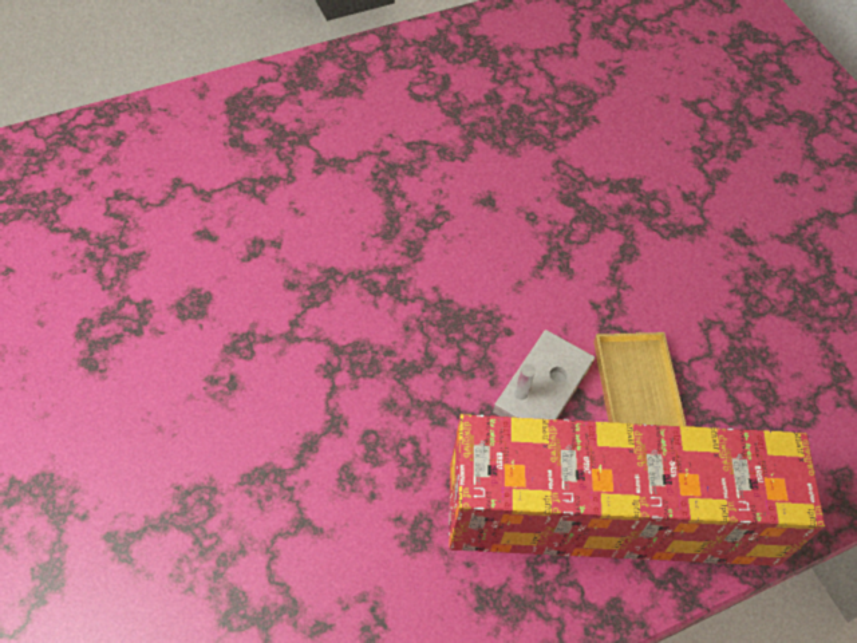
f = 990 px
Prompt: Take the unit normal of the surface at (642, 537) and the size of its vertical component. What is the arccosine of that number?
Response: 90 deg

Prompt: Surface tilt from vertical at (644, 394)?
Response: 90 deg

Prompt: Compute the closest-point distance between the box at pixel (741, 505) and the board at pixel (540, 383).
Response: 2.0 centimetres

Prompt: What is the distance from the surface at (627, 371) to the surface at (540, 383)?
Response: 6.8 centimetres

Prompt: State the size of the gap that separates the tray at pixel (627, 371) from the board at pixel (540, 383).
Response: 0.5 centimetres

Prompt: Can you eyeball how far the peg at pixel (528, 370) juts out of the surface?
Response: 3.3 centimetres

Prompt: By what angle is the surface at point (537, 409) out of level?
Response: 0 deg

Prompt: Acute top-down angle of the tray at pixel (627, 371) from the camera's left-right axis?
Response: 86 deg

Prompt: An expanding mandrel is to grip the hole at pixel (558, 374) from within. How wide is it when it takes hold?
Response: 1.3 centimetres

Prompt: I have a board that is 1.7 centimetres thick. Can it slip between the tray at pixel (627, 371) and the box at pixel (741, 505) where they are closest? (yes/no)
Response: no

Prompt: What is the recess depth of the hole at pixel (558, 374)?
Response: 0.7 centimetres

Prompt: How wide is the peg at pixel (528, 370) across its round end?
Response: 1.0 centimetres

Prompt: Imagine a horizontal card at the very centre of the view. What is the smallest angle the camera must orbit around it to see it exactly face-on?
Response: 32 deg

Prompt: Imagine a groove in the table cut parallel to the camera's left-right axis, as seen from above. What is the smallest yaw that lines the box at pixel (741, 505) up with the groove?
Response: 2 deg

